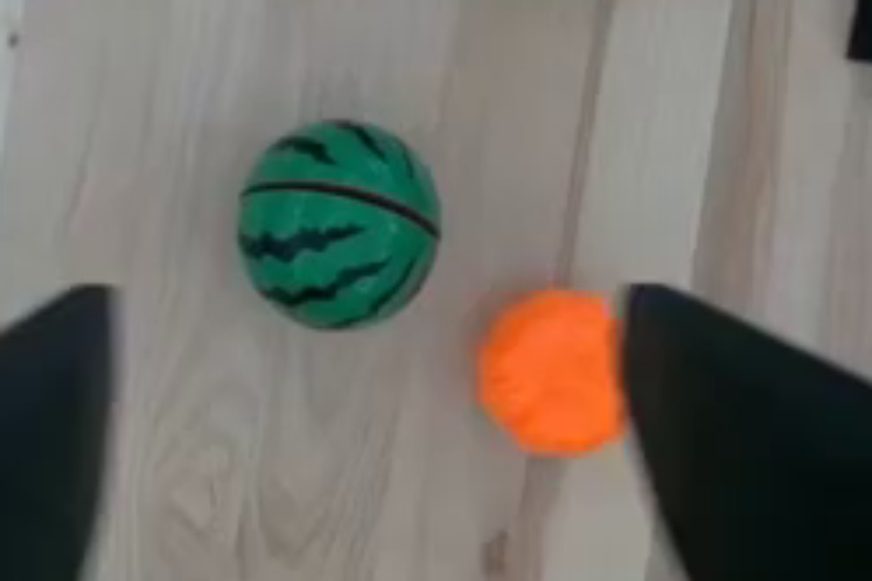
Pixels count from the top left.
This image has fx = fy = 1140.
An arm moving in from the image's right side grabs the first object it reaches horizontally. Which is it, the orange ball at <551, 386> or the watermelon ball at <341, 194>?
the orange ball
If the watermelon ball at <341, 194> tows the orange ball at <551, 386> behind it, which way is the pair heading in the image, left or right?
left
